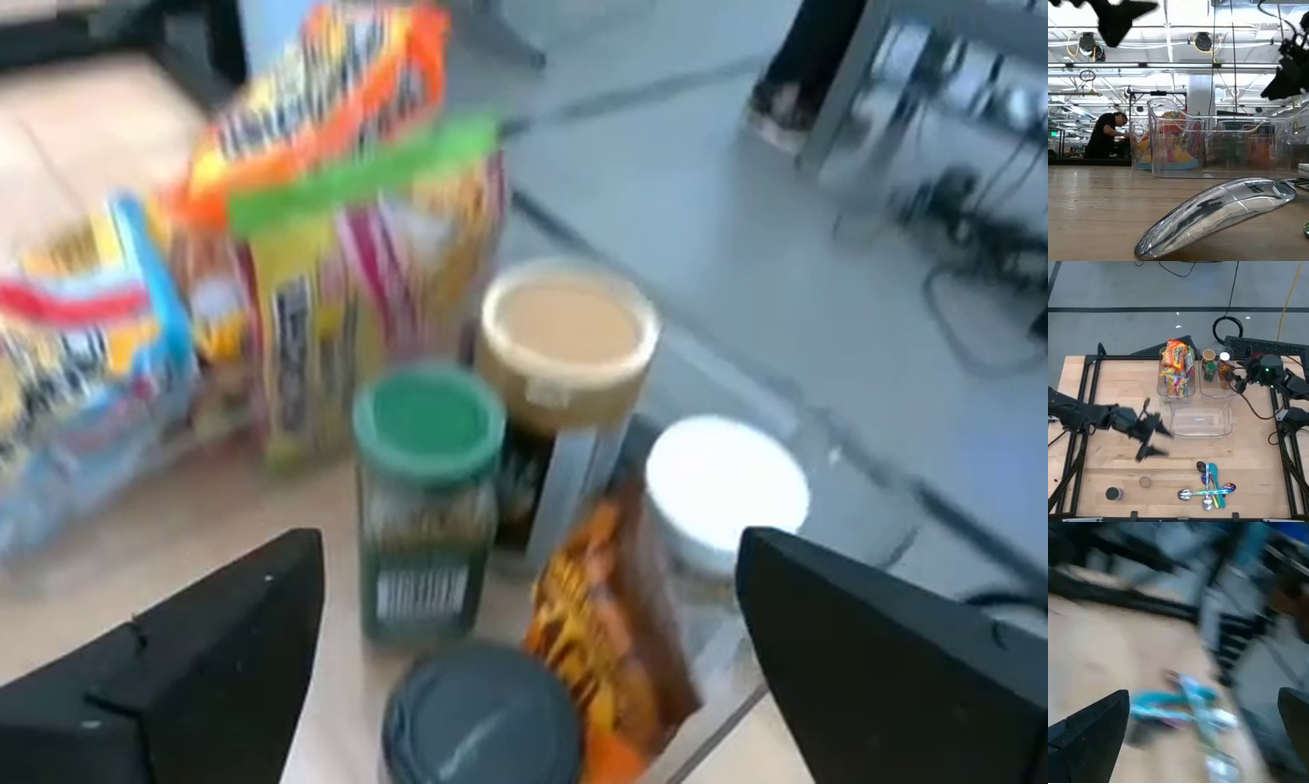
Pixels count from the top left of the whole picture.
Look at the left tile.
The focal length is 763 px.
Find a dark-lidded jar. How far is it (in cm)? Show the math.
Location: (475, 740)
Opposite edges: (384, 740), (581, 740)
Span in the image = 581 - 384 = 197 px
Real span: about 4.3 cm
Depth = focal length * real span / span in the image = 763 * 4.3 / 197 = 16.7 cm
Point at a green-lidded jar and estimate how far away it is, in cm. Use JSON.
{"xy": [430, 497], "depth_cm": 21.9}
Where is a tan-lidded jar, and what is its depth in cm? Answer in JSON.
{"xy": [566, 355], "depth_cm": 24.2}
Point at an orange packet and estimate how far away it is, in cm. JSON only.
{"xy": [603, 619], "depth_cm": 19.3}
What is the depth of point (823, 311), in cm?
188.4
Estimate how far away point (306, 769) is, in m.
0.260
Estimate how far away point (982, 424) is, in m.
1.643
